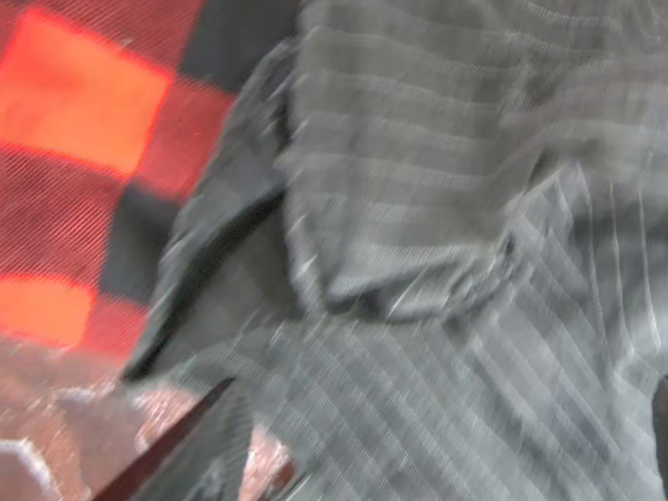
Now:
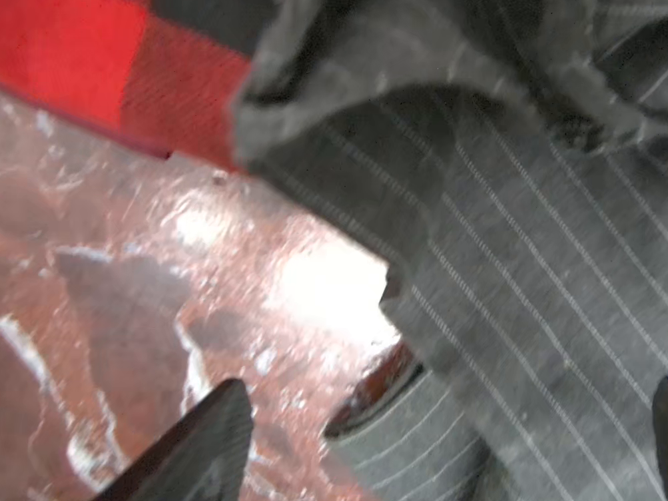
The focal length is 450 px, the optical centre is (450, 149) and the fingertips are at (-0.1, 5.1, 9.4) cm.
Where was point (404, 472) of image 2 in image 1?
out of view
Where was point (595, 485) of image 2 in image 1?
out of view
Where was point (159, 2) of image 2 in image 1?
[103, 284]
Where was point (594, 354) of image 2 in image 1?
[426, 452]
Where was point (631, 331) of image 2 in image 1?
[446, 432]
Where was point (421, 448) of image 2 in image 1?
out of view
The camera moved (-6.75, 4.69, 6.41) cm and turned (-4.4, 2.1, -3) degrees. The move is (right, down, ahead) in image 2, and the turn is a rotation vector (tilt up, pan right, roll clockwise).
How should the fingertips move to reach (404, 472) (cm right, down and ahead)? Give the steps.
In image 1: out of view, so can't triangulate
Depth by eye ~ 15.8 cm
Right of the camera ~ -1.6 cm
Down from the camera ~ 10.6 cm
Offset = (right, down, depth) - fingertips = (-1.6, 10.6, 15.8) - (-0.1, 5.1, 9.4) = (-1.5, 5.5, 6.4) cm
Would closing now pinch that exact spot? no
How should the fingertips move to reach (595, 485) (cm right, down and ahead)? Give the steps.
In image 1: out of view, so can't triangulate
Depth by eye ~ 13.5 cm
Right of the camera ~ 4.3 cm
Down from the camera ~ 9.4 cm
Offset = (right, down, depth) - fingertips = (4.3, 9.4, 13.5) - (-0.1, 5.1, 9.4) = (4.4, 4.3, 4.1) cm
Would closing now pinch that exact spot? no
